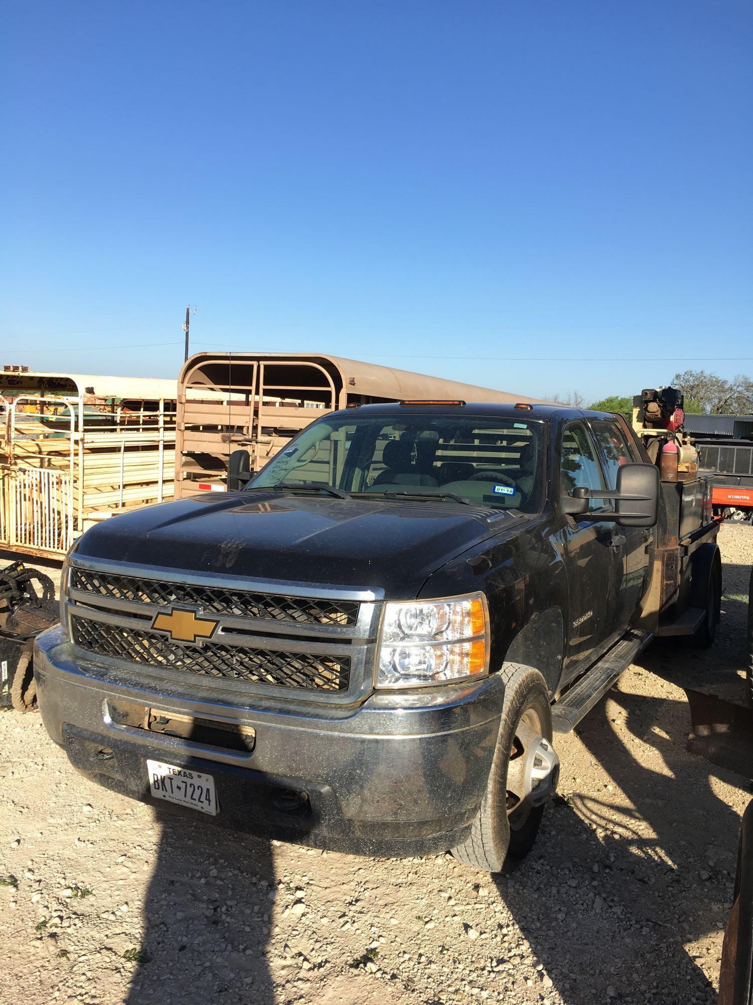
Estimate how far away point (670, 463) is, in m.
6.336
